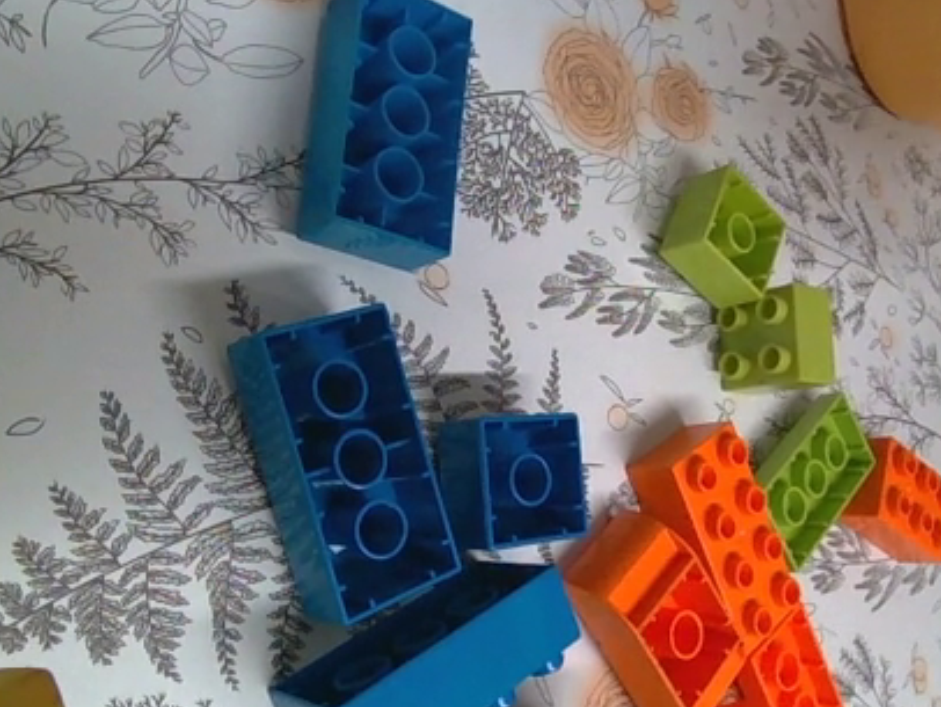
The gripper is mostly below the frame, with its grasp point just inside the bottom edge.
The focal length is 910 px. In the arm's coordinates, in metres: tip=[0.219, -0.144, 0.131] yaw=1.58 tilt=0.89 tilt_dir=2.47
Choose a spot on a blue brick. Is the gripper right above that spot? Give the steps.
Blue brick: pixel (399, 694)
Going straight down, the gripper lands at: (160, 630)
Offset right in the picture ~ 0.039 m
Offset up in the picture ~ -0.013 m
Picture right, in the arm's axes = (cos(yaw), sin(yaw)) = (cos(1.58), sin(1.58)) = (-0.009, 1.000)
Picture up, in the arm's axes = (-sin(yaw), cos(yaw)) = (-1.000, -0.009)
Move = offset right * picture right + offset up * picture up = 0.039 * (-0.009, 1.000) + (-0.013) * (-1.000, -0.009) = (0.013, 0.039) m
New position = tip + move = (0.219, -0.144) + (0.013, 0.039) = (0.232, -0.105) m
Length of the move = sqrt(0.013**2 + 0.039**2) = 0.041 m
Lined up (within 0.02 m)? 0.041 >= 0.02, so no
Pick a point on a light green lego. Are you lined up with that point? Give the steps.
Light green lego: pixel (724, 232)
Going straight down, the gripper lands at: (160, 630)
Offset right in the picture ~ 0.160 m
Offset up in the picture ~ 0.112 m
Picture right, in the arm's axes = (cos(yaw), sin(yaw)) = (cos(1.58), sin(1.58)) = (-0.009, 1.000)
Picture up, in the arm's axes = (-sin(yaw), cos(yaw)) = (-1.000, -0.009)
Move = offset right * picture right + offset up * picture up = 0.160 * (-0.009, 1.000) + 0.112 * (-1.000, -0.009) = (-0.113, 0.159) m
New position = tip + move = (0.219, -0.144) + (-0.113, 0.159) = (0.106, 0.015) m
Length of the move = sqrt((-0.113)**2 + 0.159**2) = 0.195 m
Lined up (within 0.02 m)? 0.195 >= 0.02, so no
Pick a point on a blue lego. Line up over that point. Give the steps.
Blue lego: pixel (392, 47)
Going straight down, the gripper lands at: (160, 630)
Offset right in the picture ~ 0.042 m
Offset up in the picture ~ 0.137 m
Picture right, in the arm's axes = (cos(yaw), sin(yaw)) = (cos(1.58), sin(1.58)) = (-0.009, 1.000)
Picture up, in the arm's axes = (-sin(yaw), cos(yaw)) = (-1.000, -0.009)
Move = offset right * picture right + offset up * picture up = 0.042 * (-0.009, 1.000) + 0.137 * (-1.000, -0.009) = (-0.137, 0.041) m
New position = tip + move = (0.219, -0.144) + (-0.137, 0.041) = (0.082, -0.103) m
Length of the move = sqrt((-0.137)**2 + 0.041**2) = 0.143 m
Lined up before the move (within 0.02 m)? 0.143 >= 0.02, so no
